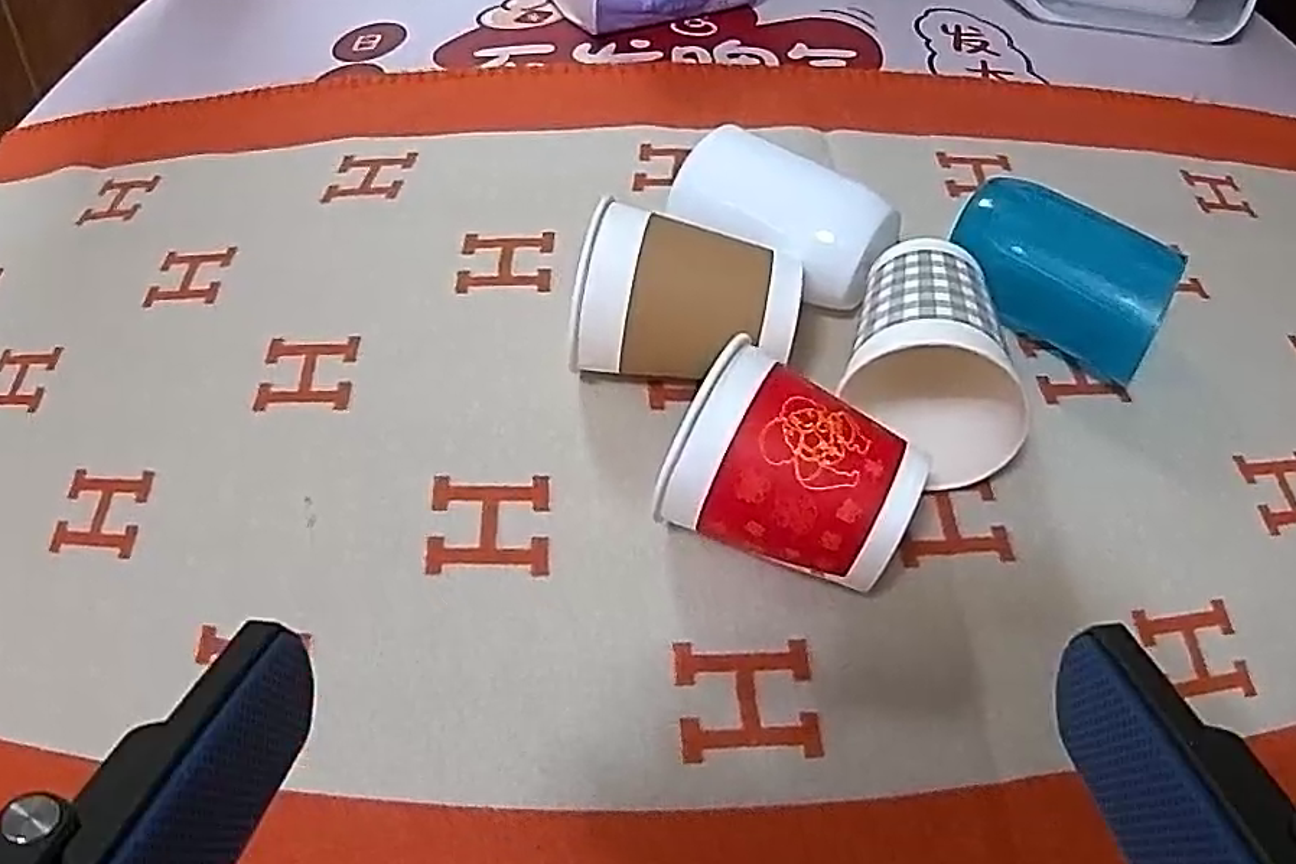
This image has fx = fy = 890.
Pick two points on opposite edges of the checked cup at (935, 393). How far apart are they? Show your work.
Real span ~ 10.1 cm
Edge pixels: (879, 254), (972, 485)
Span in the image = sqrt((972 - 879)**2 + (485 - 254)**2) = 249 px
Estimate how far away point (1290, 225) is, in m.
0.474
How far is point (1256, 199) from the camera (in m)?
0.490
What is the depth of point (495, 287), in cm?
41.5
